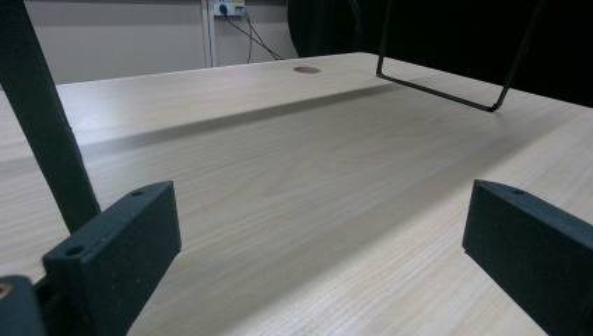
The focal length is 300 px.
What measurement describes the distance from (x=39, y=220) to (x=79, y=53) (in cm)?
155.5

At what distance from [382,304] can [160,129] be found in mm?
235

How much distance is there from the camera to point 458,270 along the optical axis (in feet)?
0.494

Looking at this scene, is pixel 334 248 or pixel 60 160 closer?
pixel 60 160

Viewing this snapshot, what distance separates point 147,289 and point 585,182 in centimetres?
31.6

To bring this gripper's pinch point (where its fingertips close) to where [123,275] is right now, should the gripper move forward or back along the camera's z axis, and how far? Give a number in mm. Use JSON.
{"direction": "back", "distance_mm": 49}

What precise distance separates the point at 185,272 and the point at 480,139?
0.299 metres

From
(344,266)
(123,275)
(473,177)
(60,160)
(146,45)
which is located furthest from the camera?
(146,45)

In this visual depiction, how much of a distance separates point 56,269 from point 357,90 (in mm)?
420

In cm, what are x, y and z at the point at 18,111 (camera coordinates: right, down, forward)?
(-8.3, -1.7, 9.0)

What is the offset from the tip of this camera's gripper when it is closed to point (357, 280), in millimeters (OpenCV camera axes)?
(19, 45, 28)

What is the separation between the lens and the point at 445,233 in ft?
0.576

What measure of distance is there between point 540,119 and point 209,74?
0.445 meters

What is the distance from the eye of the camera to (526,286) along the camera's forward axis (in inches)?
3.19

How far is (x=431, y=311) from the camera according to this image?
0.425 ft

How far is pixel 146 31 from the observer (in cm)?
147.7

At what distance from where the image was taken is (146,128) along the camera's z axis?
27.7 cm

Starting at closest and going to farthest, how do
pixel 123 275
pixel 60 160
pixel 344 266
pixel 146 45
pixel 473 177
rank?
1. pixel 123 275
2. pixel 60 160
3. pixel 344 266
4. pixel 473 177
5. pixel 146 45

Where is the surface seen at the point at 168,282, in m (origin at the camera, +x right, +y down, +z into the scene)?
(-0.058, 0.051, 0.136)

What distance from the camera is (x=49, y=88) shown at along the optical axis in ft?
0.305

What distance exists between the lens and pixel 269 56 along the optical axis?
1.939m

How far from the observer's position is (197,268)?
144 mm

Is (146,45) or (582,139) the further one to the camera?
(146,45)

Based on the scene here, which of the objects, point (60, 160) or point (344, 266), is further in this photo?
point (344, 266)

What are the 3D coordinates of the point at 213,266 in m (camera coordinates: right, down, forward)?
(-0.040, 0.047, 0.145)

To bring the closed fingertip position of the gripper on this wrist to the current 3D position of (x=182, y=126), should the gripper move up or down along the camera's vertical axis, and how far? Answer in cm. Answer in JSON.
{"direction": "up", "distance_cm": 4.6}

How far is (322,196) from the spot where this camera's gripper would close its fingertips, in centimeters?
8.7
